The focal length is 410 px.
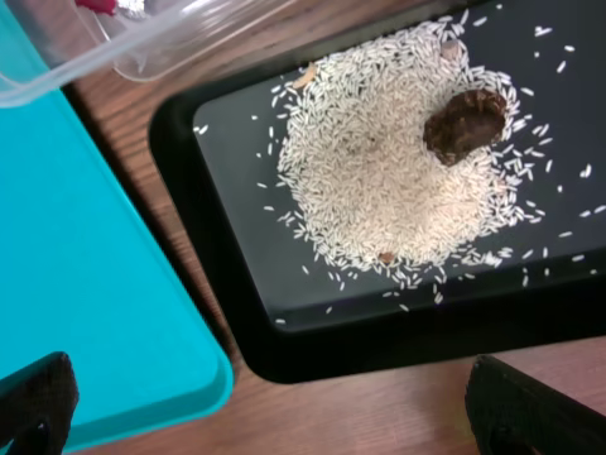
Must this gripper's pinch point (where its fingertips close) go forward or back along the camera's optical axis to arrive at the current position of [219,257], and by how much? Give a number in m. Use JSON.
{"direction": "forward", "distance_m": 0.158}

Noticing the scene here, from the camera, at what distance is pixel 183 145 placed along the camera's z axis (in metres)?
0.24

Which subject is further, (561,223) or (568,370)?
(568,370)

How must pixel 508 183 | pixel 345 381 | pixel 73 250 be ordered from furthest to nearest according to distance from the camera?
pixel 345 381
pixel 73 250
pixel 508 183

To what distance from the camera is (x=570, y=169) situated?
0.23 meters

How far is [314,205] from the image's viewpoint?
25.2 centimetres

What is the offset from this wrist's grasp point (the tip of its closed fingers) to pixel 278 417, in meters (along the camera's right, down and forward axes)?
(-0.012, 0.120, 0.238)

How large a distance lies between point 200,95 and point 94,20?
0.07m

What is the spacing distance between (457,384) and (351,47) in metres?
0.24

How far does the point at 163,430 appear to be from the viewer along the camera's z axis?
0.35 metres

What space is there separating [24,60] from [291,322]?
0.23 m

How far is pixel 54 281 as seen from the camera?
0.29 m

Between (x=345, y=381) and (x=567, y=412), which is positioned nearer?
(x=567, y=412)

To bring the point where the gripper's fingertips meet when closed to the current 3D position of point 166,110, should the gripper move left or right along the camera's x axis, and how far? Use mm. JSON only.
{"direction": "left", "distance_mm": 64}

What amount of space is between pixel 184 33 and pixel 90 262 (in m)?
0.17

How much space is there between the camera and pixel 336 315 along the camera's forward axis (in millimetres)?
284

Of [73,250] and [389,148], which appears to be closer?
[389,148]

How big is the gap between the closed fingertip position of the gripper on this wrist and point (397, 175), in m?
0.17

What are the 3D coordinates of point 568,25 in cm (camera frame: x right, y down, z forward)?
(12.7, -9.7, 20.6)

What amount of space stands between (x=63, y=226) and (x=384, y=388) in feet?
0.85

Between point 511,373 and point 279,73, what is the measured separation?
0.19 metres

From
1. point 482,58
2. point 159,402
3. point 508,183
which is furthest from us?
point 159,402

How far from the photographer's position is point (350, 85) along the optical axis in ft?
0.73

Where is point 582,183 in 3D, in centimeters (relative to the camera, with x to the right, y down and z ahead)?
(15.3, -2.4, 23.7)

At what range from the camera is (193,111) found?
0.770 ft

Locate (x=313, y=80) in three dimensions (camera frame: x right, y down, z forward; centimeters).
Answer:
(0.5, -8.0, 22.4)

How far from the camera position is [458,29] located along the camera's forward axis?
20.9 cm
